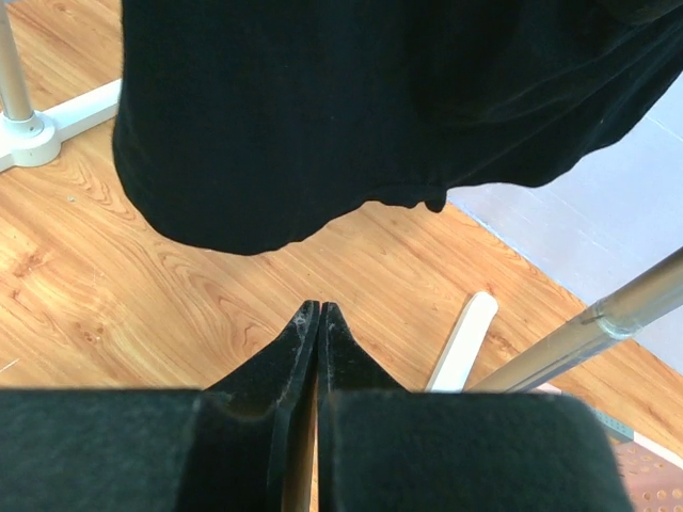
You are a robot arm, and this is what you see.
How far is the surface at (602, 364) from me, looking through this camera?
About 57.8 cm.
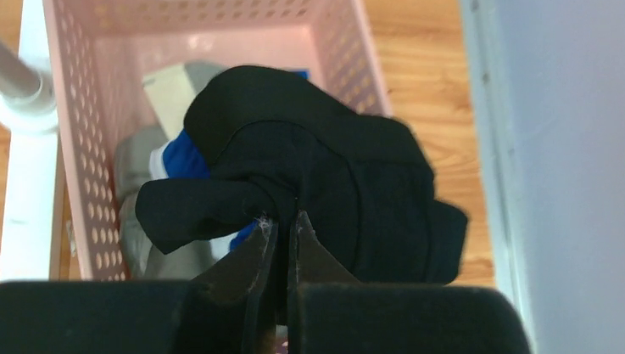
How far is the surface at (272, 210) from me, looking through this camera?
About 13.2 cm.
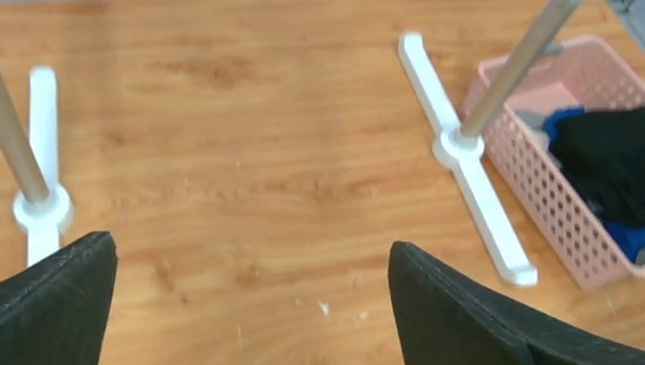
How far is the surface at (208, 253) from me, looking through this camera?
About 56.1 cm.
